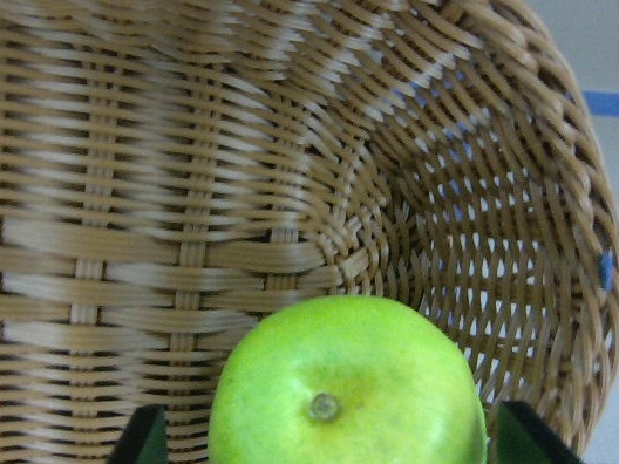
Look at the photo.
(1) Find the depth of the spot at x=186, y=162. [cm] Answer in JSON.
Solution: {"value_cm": 19.0}
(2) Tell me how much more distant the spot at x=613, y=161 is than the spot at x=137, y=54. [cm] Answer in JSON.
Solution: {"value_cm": 6.2}
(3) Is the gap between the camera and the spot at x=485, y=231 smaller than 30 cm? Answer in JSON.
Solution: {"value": true}
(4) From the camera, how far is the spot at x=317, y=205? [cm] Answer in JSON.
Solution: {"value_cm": 20.6}
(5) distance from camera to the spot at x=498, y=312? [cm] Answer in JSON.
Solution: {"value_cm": 20.3}
